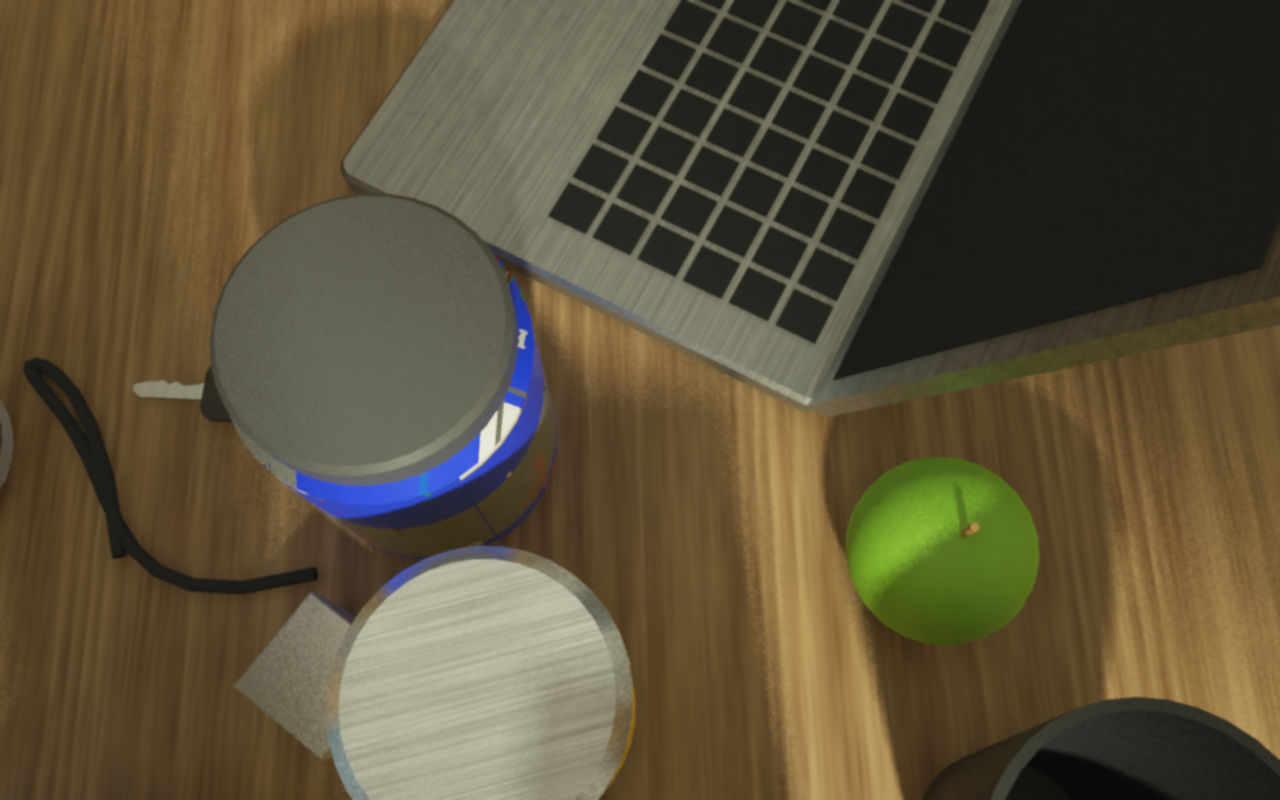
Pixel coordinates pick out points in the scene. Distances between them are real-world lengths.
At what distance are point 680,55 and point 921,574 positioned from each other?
22.6cm

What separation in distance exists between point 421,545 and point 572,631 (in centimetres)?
9.8

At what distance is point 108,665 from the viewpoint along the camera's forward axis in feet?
1.187

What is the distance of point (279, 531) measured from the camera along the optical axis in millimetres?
376

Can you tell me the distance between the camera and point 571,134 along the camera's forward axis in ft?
1.353

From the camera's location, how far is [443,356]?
27.4cm

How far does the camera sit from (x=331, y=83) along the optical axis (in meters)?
0.434

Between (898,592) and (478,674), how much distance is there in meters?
0.137

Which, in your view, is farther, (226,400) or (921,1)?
(921,1)

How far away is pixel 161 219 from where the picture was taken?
41.5cm

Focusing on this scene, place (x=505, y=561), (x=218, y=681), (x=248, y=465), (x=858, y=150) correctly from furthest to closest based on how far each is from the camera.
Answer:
1. (x=858, y=150)
2. (x=248, y=465)
3. (x=218, y=681)
4. (x=505, y=561)

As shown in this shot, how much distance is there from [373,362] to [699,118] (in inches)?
7.69

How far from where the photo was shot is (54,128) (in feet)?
1.402

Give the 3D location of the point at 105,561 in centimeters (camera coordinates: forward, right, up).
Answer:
(37.3, -18.8, -5.7)

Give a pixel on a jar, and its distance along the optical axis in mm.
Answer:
(388,373), 272 mm

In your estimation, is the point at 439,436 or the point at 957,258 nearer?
the point at 439,436

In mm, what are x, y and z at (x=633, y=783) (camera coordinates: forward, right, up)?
(350, -2, -127)

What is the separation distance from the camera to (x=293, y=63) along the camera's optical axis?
1.433 ft
